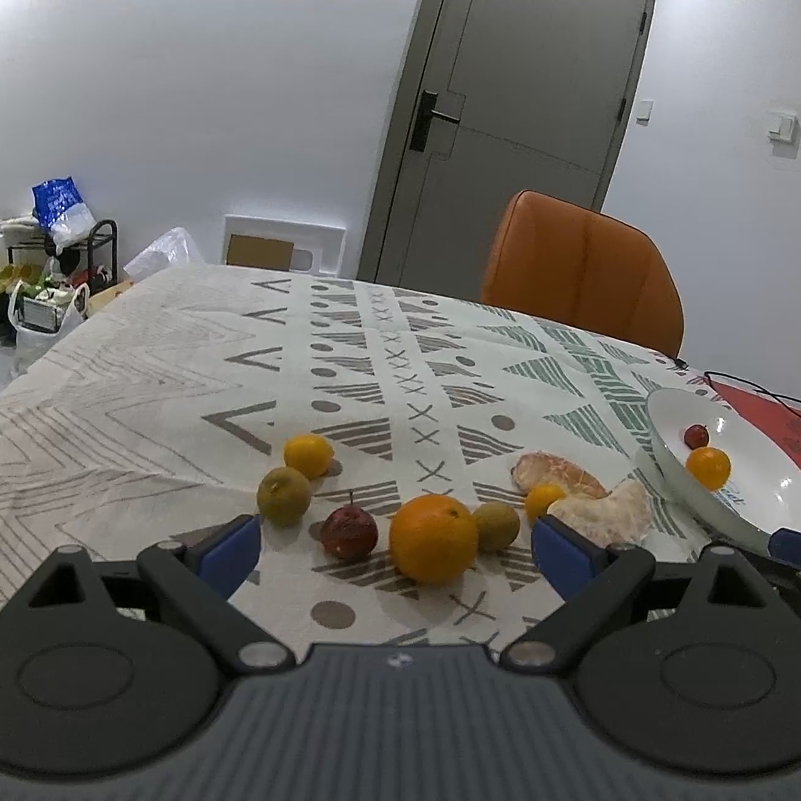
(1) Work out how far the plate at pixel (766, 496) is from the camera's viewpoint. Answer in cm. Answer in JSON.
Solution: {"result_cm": 31.8}
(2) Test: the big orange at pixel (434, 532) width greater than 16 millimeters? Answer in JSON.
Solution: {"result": true}
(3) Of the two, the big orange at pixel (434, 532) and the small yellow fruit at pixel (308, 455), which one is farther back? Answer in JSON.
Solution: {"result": "small yellow fruit"}
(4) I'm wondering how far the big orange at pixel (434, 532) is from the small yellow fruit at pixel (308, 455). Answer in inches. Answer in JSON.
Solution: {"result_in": 3.3}
